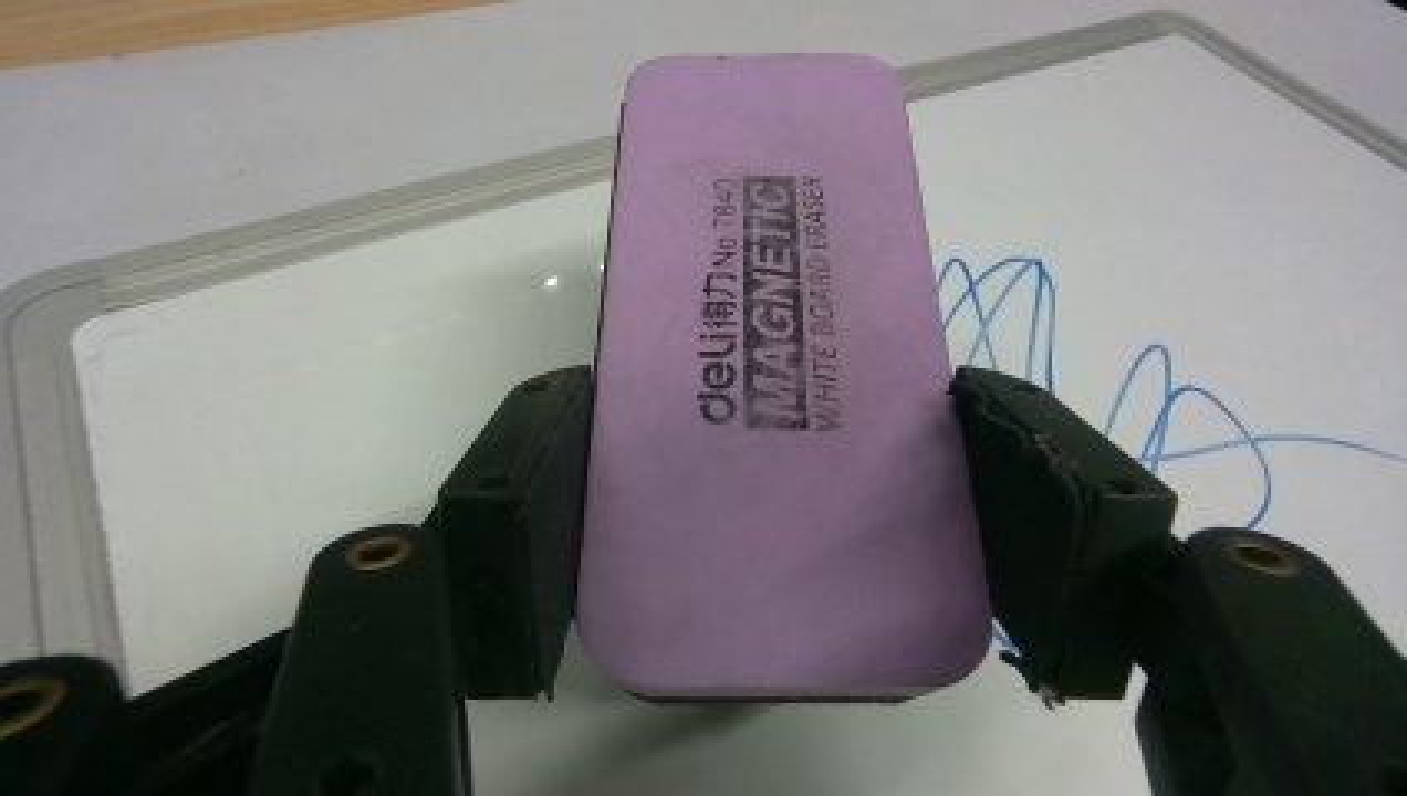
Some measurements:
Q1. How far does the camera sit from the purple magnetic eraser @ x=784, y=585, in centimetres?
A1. The depth is 8.1 centimetres.

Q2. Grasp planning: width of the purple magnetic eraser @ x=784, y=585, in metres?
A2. It's about 0.044 metres across.

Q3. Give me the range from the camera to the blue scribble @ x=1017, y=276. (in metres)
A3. About 0.209 metres from the camera.

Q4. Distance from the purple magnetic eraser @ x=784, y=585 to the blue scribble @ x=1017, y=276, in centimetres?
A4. Close to 16.2 centimetres.

